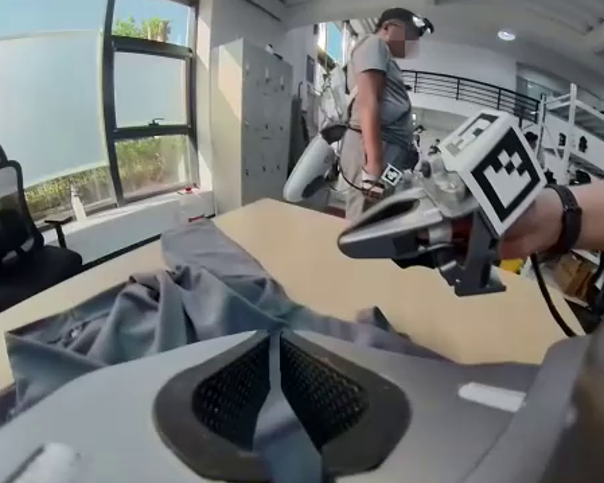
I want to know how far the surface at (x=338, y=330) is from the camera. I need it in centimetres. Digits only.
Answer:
23.7
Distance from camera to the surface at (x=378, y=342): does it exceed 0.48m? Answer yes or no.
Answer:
No
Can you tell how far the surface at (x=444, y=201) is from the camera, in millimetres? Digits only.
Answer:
158
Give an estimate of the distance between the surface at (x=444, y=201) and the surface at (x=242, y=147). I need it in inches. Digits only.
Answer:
69.5
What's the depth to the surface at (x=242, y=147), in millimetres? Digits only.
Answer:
1607
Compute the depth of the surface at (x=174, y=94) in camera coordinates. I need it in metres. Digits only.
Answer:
1.454
